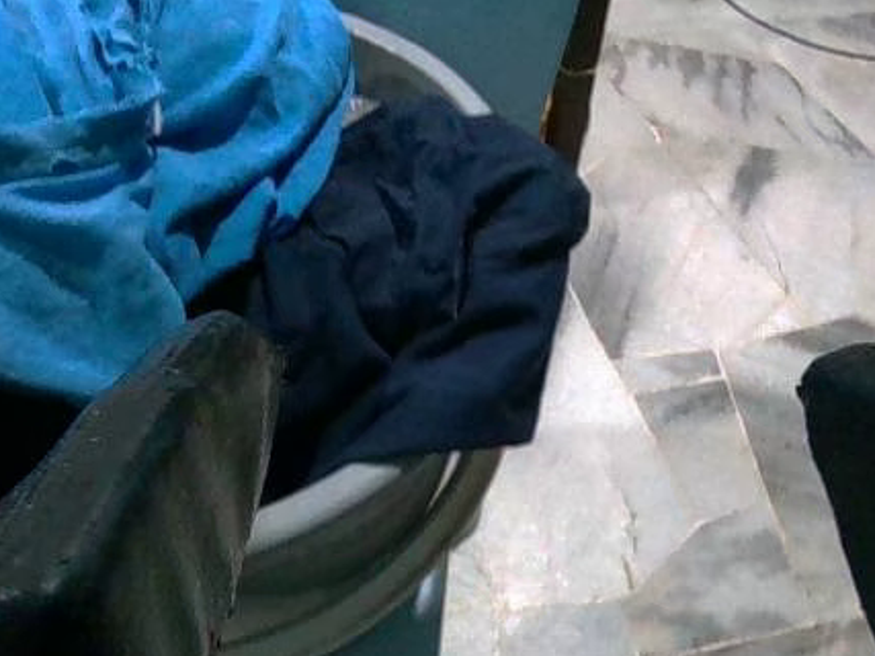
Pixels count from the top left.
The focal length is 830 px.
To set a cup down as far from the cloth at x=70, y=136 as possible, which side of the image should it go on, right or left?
right
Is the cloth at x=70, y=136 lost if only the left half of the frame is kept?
no
